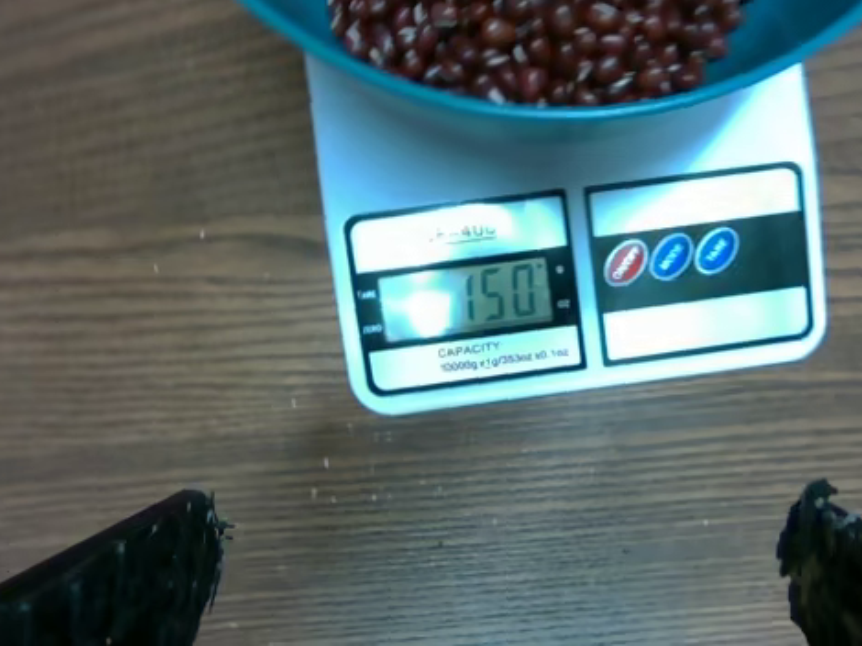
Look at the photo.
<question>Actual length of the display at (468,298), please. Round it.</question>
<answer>5 cm, roughly.</answer>
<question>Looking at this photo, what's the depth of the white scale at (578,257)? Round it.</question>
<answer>18 cm or so.</answer>
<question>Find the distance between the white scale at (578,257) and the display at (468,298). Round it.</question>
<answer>roughly 4 cm</answer>
